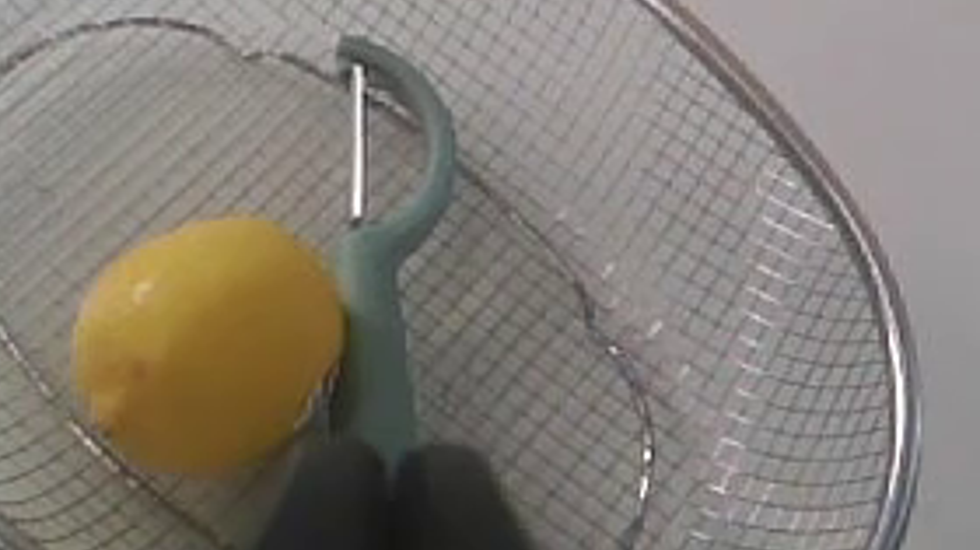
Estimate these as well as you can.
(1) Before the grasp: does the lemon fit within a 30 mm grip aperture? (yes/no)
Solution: no
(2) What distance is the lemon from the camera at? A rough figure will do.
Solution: 390 mm
